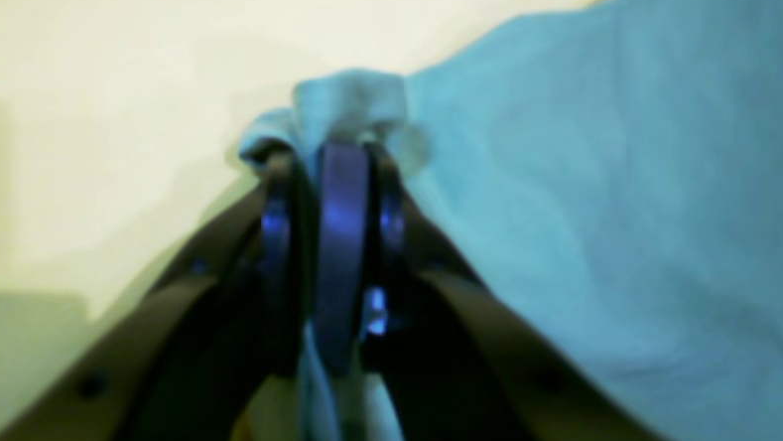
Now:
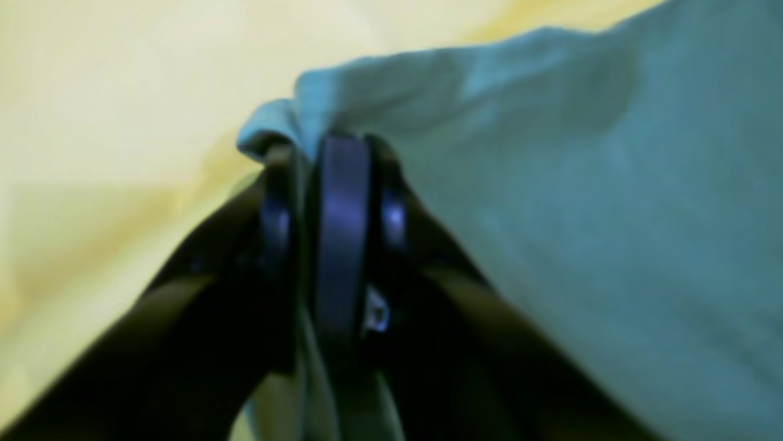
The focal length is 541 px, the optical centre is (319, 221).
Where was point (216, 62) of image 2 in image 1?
out of view
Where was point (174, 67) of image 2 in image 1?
out of view
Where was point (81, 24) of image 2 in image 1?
out of view
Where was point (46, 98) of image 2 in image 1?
out of view
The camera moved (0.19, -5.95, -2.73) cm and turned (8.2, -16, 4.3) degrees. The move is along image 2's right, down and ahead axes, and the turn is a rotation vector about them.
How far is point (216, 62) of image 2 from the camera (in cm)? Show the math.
Match in image 1: out of view, so can't triangulate
Depth by eye ≈ 18.1 cm
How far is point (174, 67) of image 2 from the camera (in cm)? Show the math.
Match in image 1: out of view, so can't triangulate
Depth by eye ≈ 17.8 cm
